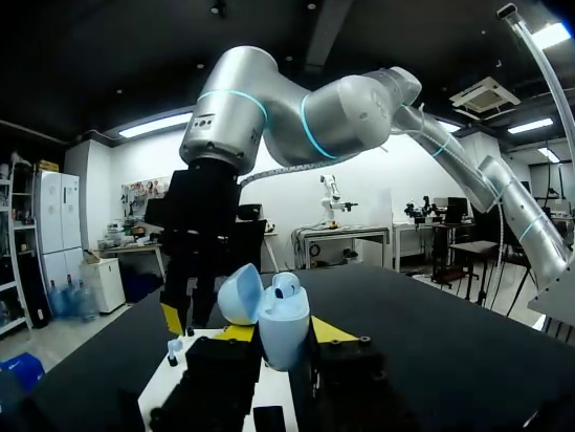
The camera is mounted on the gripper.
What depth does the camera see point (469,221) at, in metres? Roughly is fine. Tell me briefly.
Point (469,221) lies at roughly 2.24 metres from the camera.

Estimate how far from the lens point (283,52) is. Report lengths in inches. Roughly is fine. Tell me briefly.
Relative to the camera, point (283,52) sits at a depth of 97 inches.

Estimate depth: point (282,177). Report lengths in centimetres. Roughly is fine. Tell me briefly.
Point (282,177) sits 312 centimetres from the camera.

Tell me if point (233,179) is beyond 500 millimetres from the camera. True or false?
false

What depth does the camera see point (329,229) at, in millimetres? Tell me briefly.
The distance between the lens and point (329,229) is 2540 millimetres.

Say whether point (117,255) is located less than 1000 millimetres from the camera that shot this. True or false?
false

